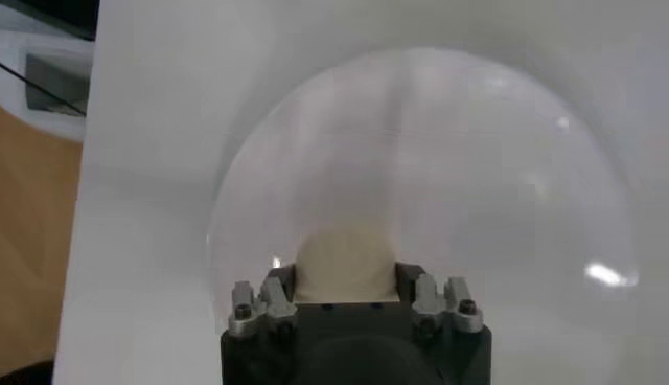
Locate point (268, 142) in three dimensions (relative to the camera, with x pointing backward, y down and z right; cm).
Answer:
(-25.0, -4.1, -5.0)

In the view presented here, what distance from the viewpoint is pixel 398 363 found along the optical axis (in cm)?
12.8

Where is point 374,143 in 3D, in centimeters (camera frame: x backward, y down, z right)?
(-26.6, -4.2, 2.9)

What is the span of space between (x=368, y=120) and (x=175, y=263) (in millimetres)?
189

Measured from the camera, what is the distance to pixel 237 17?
0.275 meters

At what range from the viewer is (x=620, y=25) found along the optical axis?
28.2 cm

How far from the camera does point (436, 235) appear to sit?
273mm

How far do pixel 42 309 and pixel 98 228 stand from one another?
1.128m

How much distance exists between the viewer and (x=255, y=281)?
260mm

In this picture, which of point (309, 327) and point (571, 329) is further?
point (571, 329)

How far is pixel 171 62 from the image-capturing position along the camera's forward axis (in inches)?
10.79

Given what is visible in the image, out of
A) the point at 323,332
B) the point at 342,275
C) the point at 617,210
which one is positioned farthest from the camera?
the point at 617,210

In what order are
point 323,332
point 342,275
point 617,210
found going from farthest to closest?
point 617,210, point 342,275, point 323,332

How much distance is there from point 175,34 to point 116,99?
7.1 centimetres

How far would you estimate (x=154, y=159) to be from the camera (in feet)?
0.898

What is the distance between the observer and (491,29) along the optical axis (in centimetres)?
28.0

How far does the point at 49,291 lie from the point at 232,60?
1.199 meters

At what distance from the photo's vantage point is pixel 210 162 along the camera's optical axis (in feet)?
0.901

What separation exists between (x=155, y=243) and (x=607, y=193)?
13.86 inches

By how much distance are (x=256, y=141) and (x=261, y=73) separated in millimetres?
65

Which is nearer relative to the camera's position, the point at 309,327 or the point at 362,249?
the point at 309,327

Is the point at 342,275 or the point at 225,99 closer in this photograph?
the point at 342,275

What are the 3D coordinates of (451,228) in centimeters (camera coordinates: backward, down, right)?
(-27.3, 2.4, 9.1)
